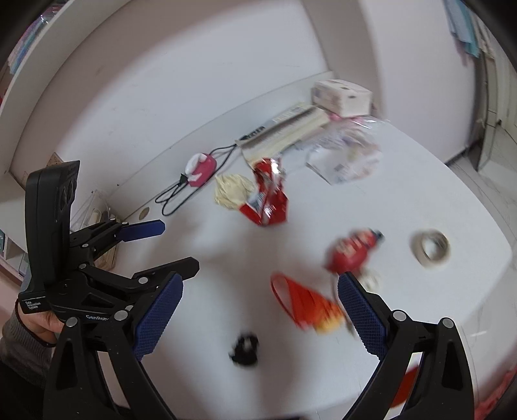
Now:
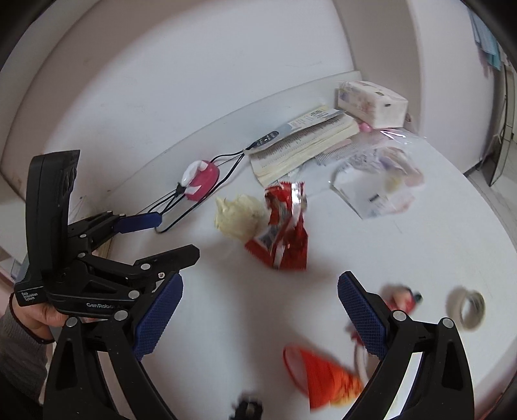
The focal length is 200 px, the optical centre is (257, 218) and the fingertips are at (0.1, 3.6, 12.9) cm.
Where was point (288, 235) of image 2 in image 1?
[272, 198]
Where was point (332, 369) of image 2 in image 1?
[313, 296]
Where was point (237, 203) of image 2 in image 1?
[232, 178]
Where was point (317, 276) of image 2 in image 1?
[296, 227]
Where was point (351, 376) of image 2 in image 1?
[330, 301]
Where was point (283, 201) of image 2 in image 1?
[266, 172]
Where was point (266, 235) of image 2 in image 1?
[255, 200]
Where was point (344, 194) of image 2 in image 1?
[316, 168]
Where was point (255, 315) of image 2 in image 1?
[248, 262]
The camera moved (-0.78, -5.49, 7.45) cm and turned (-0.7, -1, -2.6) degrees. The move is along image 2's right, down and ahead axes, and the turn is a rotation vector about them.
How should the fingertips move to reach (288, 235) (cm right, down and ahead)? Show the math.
Same point in image 1: (272, 198)
Lens distortion: small
Corrected for the turn = (272, 198) rotated by (0.7, 1, 2.6) degrees = (276, 196)
Parallax in y = 196 - 235 = -39 px
Pixels from centre = 196 - 218 = -22 px
Depth = (focal length · move down - pixels from centre · move ahead) / parallax = (200 · (-5.49) - (-22) · 7.45) / (-39) = (-1098 - (-163.9)) / (-39) = -934.1 / (-39) = 24.0 cm
Right of the camera = (x - centre x) · depth / focal length = (288 - 257) · 24.0 / 200 = 3.7 cm
Down from the camera = (y - centre y) · depth / focal length = (235 - 218) · 24.0 / 200 = 2.0 cm
From the fingertips = (right, down, depth) - fingertips = (3.7, 2.0, 24.0) - (0.1, 3.6, 12.9) = (3.6, -1.6, 11.1) cm
Is that point where the fingertips would close? no
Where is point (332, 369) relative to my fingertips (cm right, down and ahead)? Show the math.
Same point in image 1: (313, 296)
Lens distortion: too large to triangulate
Depth by eye ≈ 13.7 cm
Right of the camera ≈ 7.0 cm
Down from the camera ≈ 14.1 cm
From the fingertips = (right, down, depth) - fingertips = (7.0, 14.1, 13.7) - (0.1, 3.6, 12.9) = (6.9, 10.5, 0.8) cm
Is that point where the fingertips would close? no
